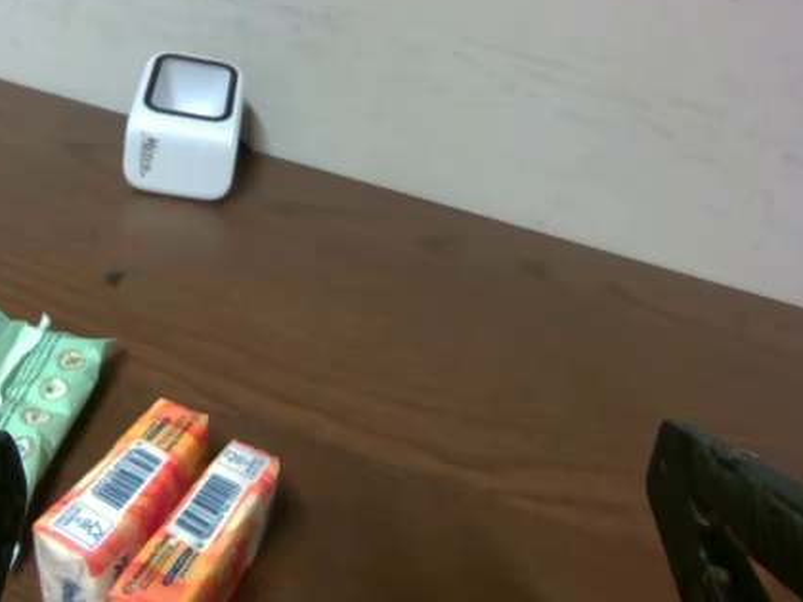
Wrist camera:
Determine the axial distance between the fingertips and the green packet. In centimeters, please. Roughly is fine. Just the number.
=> 16
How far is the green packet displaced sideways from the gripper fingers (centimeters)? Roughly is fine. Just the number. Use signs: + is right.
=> -15
